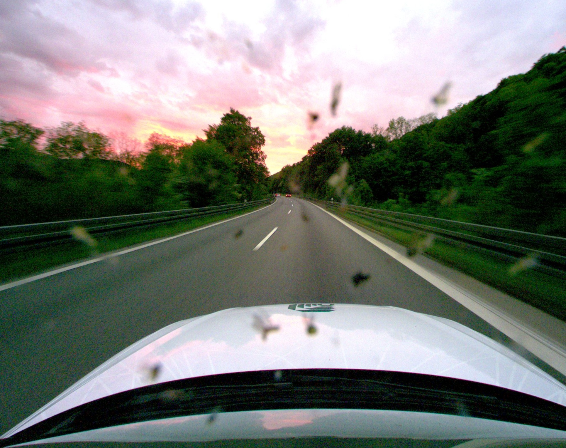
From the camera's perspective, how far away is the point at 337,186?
2586 inches

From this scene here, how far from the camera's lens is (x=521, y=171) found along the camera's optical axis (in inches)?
757

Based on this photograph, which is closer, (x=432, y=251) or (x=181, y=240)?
(x=432, y=251)

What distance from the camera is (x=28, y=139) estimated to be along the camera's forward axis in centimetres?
5855

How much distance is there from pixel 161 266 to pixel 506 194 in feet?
83.0

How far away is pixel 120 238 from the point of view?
33.7 feet

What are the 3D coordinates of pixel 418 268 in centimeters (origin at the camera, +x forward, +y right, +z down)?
(586, 286, 93)

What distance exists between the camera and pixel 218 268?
6536 mm

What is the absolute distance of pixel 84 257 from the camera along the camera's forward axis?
8.24 meters

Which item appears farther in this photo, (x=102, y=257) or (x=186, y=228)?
(x=186, y=228)

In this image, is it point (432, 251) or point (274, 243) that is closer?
point (432, 251)

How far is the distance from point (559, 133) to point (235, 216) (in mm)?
26685

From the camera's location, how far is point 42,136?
61345mm

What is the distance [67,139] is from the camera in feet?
204

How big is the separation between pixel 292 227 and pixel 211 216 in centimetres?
755

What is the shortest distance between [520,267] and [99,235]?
10.5 meters

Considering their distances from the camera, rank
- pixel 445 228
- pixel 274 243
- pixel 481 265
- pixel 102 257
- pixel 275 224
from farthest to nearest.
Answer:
pixel 275 224, pixel 274 243, pixel 102 257, pixel 445 228, pixel 481 265

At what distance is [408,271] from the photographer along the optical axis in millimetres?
5707

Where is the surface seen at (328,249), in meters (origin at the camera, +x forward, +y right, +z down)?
(8.30, 1.36, 0.73)

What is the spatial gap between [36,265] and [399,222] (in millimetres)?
10356

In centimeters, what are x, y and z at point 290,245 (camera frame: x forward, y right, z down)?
(926, 27, 67)

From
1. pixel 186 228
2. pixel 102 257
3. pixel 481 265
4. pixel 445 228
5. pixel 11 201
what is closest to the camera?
pixel 481 265

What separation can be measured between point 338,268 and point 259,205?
35.9m
